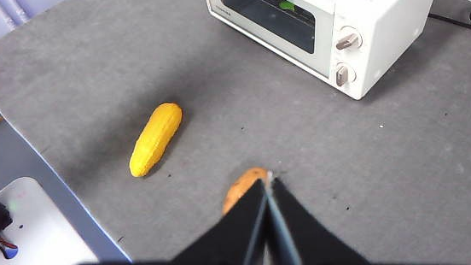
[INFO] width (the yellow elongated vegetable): 2 inches
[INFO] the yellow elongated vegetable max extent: 5 inches
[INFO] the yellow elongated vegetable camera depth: 24 inches
